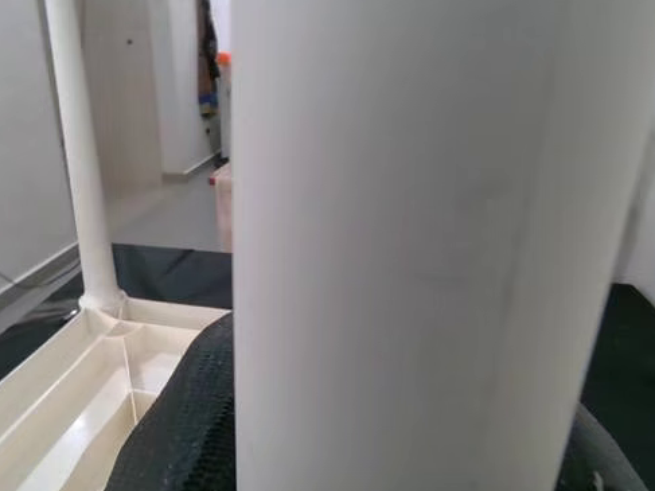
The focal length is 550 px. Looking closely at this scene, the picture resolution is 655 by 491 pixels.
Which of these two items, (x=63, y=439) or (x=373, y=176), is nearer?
(x=373, y=176)

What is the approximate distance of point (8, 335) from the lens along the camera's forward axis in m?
0.615

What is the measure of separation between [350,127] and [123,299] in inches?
24.63

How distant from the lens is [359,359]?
58 millimetres

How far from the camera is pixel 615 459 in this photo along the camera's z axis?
7.6 cm

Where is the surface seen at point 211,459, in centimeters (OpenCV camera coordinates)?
(-1.3, 2.4, 6.1)

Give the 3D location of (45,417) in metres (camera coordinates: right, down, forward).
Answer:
(-0.254, 0.155, 0.474)

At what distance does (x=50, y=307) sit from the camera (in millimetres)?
676

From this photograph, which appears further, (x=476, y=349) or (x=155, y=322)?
(x=155, y=322)

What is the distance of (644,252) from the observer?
841mm

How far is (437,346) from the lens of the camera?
2.23 inches

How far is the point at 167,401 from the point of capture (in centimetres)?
6.8

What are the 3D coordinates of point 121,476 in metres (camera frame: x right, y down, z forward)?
(-0.024, 0.027, 0.061)

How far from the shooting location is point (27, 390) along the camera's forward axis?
49.9cm

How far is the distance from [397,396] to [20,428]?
0.504m

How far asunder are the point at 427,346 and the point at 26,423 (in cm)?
50.9

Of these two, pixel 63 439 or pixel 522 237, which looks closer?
pixel 522 237

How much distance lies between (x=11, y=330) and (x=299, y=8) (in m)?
0.694

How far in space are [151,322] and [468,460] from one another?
0.589 metres

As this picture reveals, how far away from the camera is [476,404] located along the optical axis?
0.191ft
